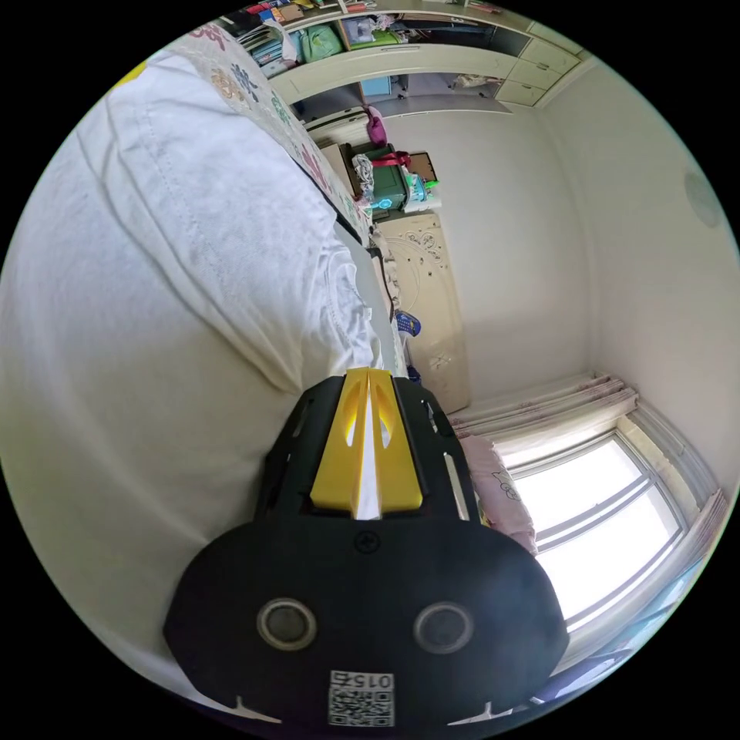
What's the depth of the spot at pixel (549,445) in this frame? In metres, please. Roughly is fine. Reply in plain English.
Its depth is about 1.7 m.

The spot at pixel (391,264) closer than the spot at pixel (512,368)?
yes

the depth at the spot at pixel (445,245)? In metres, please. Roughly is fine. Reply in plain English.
The depth is 1.9 m.

